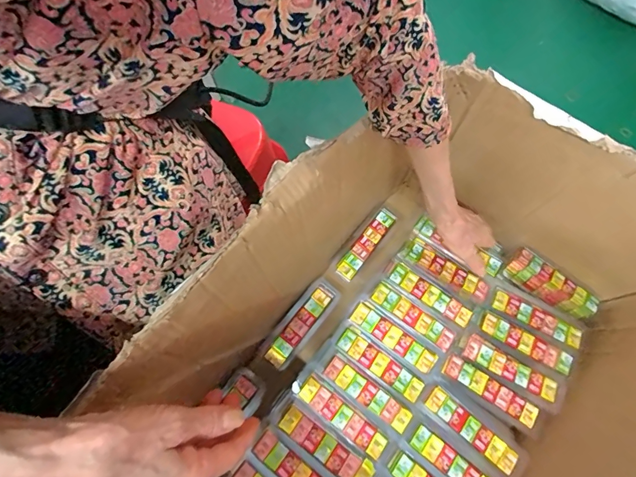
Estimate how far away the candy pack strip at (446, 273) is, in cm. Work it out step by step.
Endpoints: (406, 244), (486, 295)
Real size ≈ 13.3 cm
Size in the image = sqrt((486 - 406)^2 + (295 - 244)^2) = 95 px
Focal length ≈ 390 px
Distance from the camera = focal length * real size / size in the image = 390 * 13.3 / 95 = 54.6 cm
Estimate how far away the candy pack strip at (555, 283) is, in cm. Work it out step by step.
Endpoints: (508, 259), (595, 313)
Real size ≈ 14.6 cm
Size in the image = sqrt((595 - 508)^2 + (313 - 259)^2) = 102 px
Distance from the camera = focal length * real size / size in the image = 390 * 14.6 / 102 = 55.8 cm
